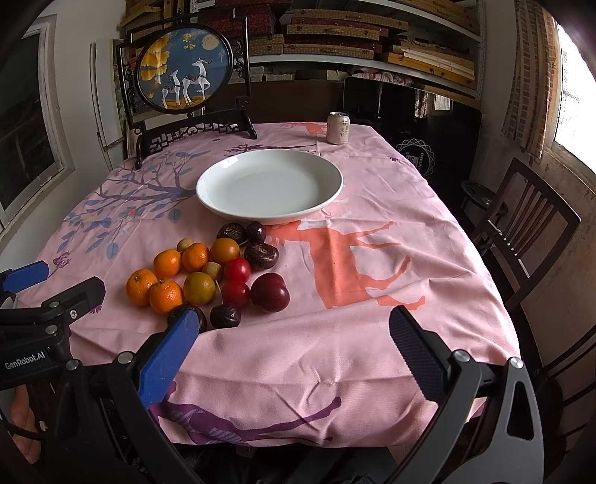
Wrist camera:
Checking: how far is point x=331, y=376 from point x=298, y=258? Give it in inches. A rough figure will do. Just the number.
=> 6
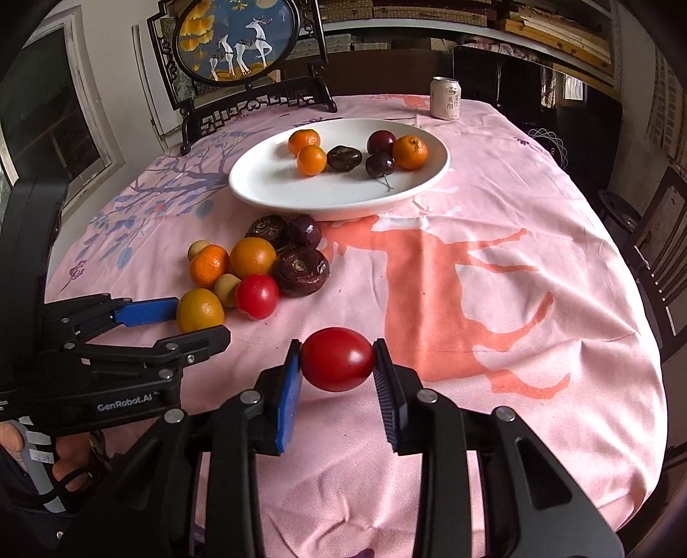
Checking: how far is point x=500, y=184 from point x=288, y=396? Give it in inches. A rough figure will do. Just the number.
=> 12
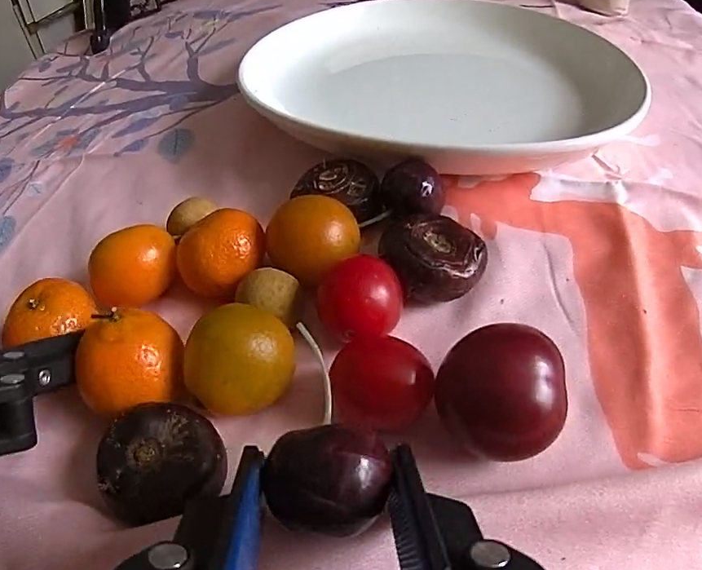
Checking: how far is point x=571, y=444 from point x=694, y=202? Give it in inches. A rough figure will do. Just the number.
=> 6
